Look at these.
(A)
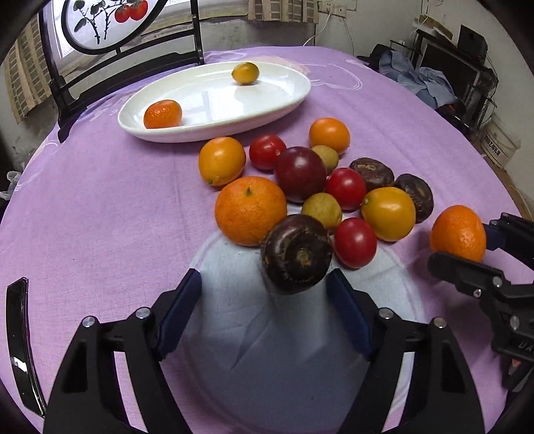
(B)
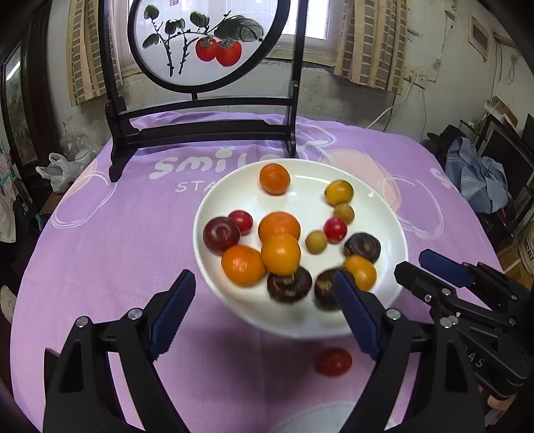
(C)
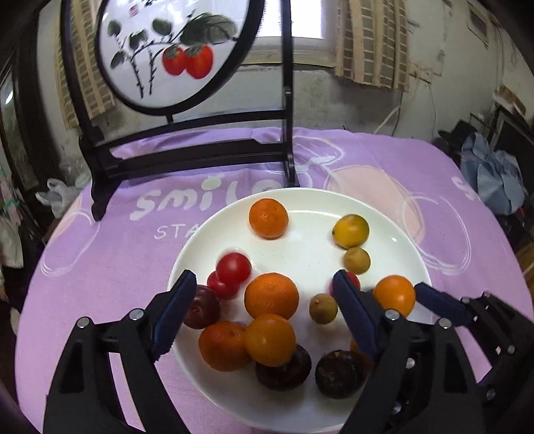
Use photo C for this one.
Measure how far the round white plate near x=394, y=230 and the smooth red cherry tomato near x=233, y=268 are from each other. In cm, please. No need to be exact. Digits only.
18
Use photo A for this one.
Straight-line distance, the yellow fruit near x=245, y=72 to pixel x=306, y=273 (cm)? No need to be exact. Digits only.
30
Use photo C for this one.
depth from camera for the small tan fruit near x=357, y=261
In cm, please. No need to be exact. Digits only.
18
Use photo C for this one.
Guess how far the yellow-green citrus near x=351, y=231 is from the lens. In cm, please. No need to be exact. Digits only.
20
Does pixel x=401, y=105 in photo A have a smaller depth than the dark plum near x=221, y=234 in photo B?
no
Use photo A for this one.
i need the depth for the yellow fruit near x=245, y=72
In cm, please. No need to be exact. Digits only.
26
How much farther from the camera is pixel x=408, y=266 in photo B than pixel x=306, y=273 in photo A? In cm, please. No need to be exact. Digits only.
2
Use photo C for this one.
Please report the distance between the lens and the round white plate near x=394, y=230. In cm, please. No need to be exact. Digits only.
20
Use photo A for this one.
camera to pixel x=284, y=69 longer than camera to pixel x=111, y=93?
no
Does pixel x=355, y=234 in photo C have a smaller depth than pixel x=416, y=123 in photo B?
yes
